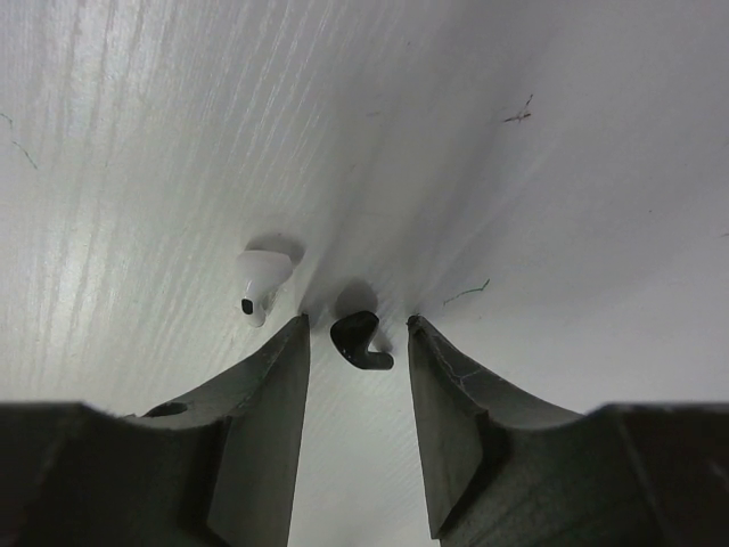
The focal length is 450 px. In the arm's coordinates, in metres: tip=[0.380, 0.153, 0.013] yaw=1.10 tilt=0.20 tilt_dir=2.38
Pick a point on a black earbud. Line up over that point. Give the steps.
Black earbud: at (358, 337)
Where the gripper would land: (359, 325)
Gap right in the image: about -0.001 m
Gap up in the image: about 0.000 m
Image right, in the arm's axes = (cos(yaw), sin(yaw)) = (cos(1.10), sin(1.10)) = (0.454, 0.891)
Image up, in the arm's axes = (-sin(yaw), cos(yaw)) = (-0.891, 0.454)
Move = gap right * image right + gap up * image up = -0.001 * (0.454, 0.891) + 0.000 * (-0.891, 0.454) = (0.000, -0.001) m
Target = tip + move = (0.380, 0.153) + (0.000, -0.001) = (0.380, 0.152) m
Distance to move = sqrt(0.000^2 + (-0.001)^2) = 0.001 m
Lined up before the move (within 0.02 m)? 0.001 < 0.02, so yes
